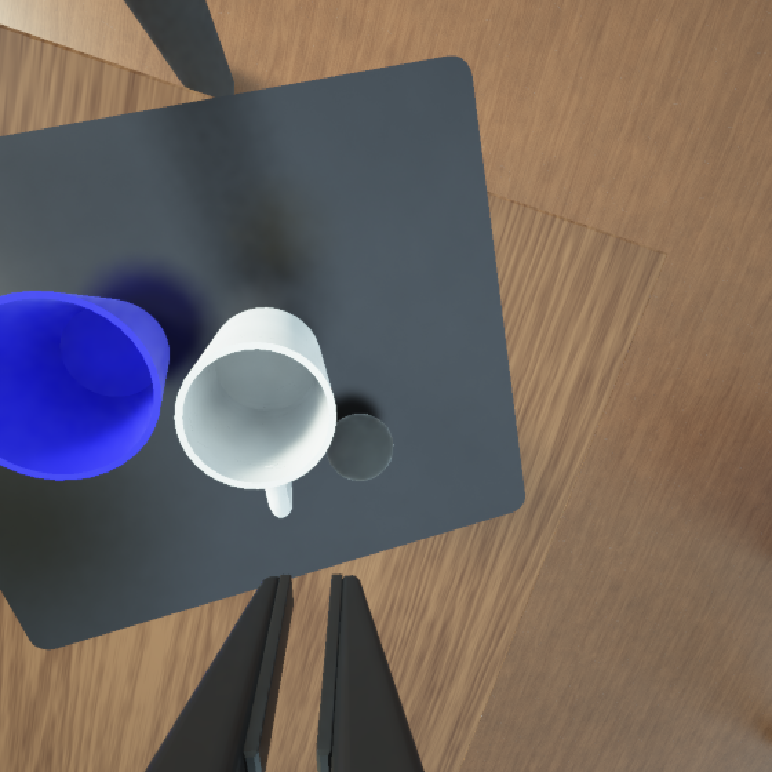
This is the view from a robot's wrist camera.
To bring the tool in line with the cup at (x=76, y=382), nudge it left.
Aligning the claw with pixel (x=105, y=148) in the end effector's frame takes 0.127 m to the left and 0.079 m up.
The mug at (x=258, y=405) is positioned to the gripper's left.
The in-plane displacement between the gripper axis and pixel (x=37, y=206) amounts to 0.165 m to the left and 0.051 m up.
The picture puts the cup at (x=76, y=382) at a depth of 0.286 m.
The left-right offset of the ball with respect to the end effector is 0.004 m to the right.
To line the gripper up with pixel (x=443, y=324), it needs to move 0.059 m to the right.
